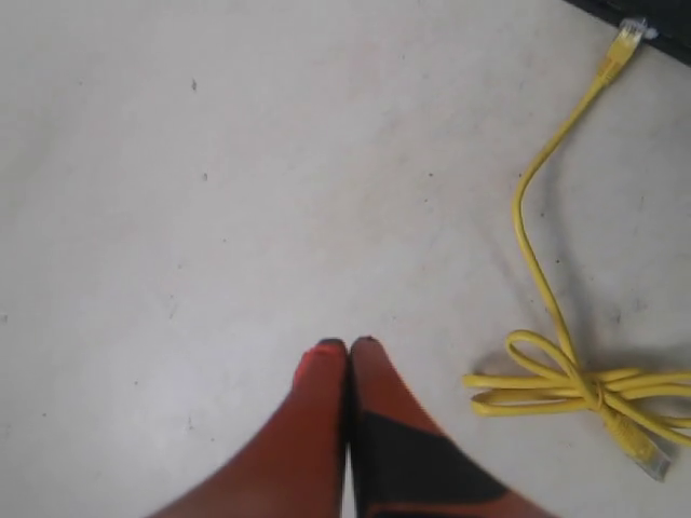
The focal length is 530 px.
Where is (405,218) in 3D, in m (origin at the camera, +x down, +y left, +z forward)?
(-0.010, -0.036, 0.309)

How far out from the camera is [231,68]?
0.329 metres

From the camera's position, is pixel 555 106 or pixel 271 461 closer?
pixel 271 461

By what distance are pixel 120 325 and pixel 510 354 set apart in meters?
0.238

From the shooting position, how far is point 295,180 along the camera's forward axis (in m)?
0.322

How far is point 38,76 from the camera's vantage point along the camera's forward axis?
1.157 feet

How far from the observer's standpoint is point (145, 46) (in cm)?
33.9

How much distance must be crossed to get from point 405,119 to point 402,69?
2.9cm

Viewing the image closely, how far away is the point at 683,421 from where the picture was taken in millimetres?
267

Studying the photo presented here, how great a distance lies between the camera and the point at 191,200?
1.094 ft

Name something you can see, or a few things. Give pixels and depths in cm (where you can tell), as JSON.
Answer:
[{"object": "box", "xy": [648, 12]}, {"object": "cable", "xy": [537, 264]}, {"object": "plug", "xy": [626, 37], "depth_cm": 27.4}]

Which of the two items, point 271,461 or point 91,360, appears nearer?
point 271,461

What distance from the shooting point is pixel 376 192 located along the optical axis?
313 millimetres

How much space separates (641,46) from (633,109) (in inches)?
1.30

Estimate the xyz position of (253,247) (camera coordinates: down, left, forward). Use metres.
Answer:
(0.008, 0.056, 0.326)

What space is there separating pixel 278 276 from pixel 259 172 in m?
0.065

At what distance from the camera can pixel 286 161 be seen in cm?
32.3
